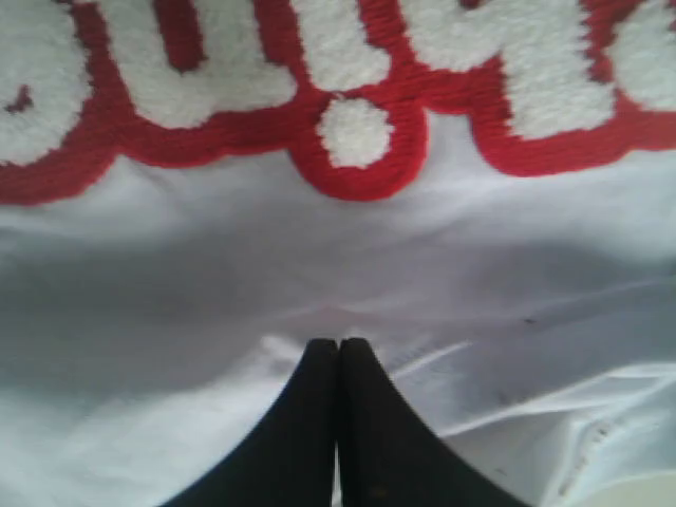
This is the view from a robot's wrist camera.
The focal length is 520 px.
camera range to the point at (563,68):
15 cm
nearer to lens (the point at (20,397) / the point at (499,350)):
the point at (20,397)
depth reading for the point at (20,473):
15 cm
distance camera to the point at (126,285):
14 cm
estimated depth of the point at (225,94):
14 cm
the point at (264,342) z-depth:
16 cm
